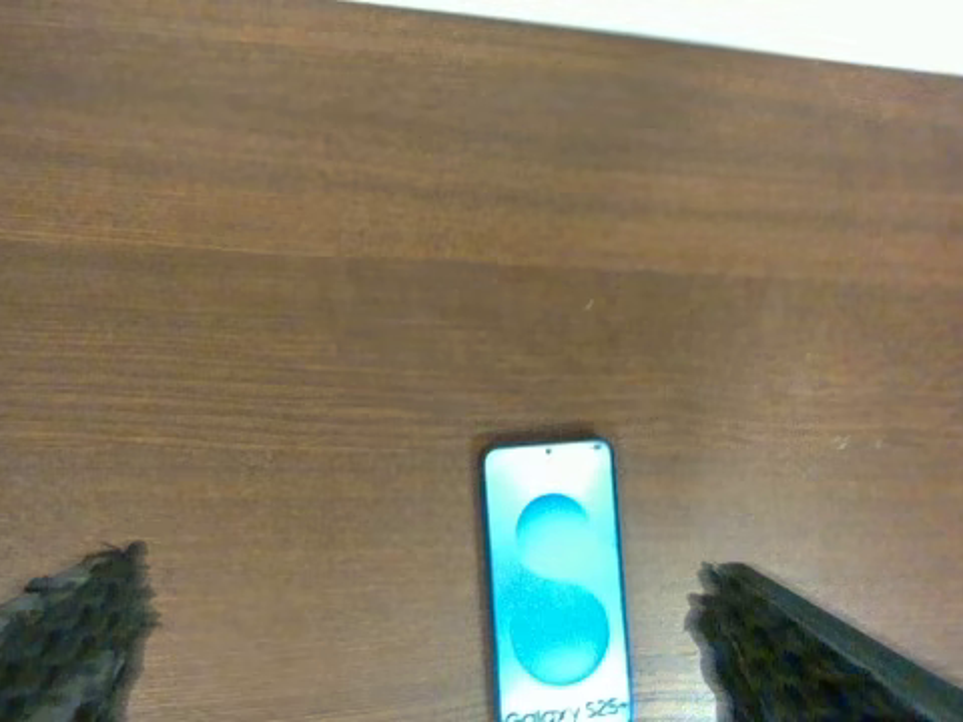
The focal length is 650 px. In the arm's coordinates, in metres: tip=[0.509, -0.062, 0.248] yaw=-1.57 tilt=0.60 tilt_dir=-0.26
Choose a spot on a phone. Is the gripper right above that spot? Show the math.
Phone: pixel (560, 632)
Going straight down, the gripper lands at: (347, 484)
Error right in the picture ≈ 0.116 m
Error up in the picture ≈ -0.078 m
Picture right, in the arm's axes = (cos(yaw), sin(yaw)) = (cos(-1.57), sin(-1.57)) = (0.001, -1.000)
Picture up, in the arm's axes = (-sin(yaw), cos(yaw)) = (1.000, 0.001)
Move = error right × picture right + error up × picture up = 0.116 × (0.001, -1.000) + (-0.078) × (1.000, 0.001) = (-0.078, -0.116) m
New position = tip + move = (0.509, -0.062) + (-0.078, -0.116) = (0.431, -0.178) m
Length of the move = √((-0.078)² + (-0.116)²) = 0.140 m
Lined up (within 0.02 m)? 0.140 ≥ 0.02, so no
